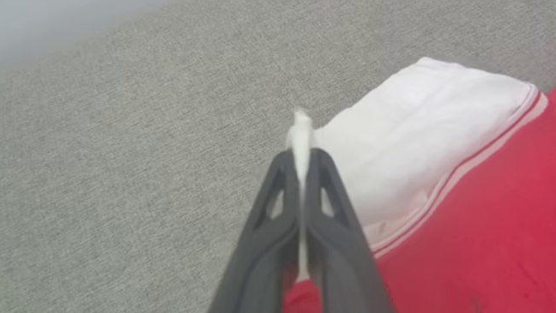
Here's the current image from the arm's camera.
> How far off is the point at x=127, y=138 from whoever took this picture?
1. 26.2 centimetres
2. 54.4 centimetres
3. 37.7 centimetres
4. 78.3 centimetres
1
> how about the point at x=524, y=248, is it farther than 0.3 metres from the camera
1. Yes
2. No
2
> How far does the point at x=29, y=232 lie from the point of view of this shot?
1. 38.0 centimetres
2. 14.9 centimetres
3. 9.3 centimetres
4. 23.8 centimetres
4
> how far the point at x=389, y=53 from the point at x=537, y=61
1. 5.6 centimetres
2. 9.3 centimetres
2
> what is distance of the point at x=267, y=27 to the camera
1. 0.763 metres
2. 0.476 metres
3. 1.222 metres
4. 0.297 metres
4
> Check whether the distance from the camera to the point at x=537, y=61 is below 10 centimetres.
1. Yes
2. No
2
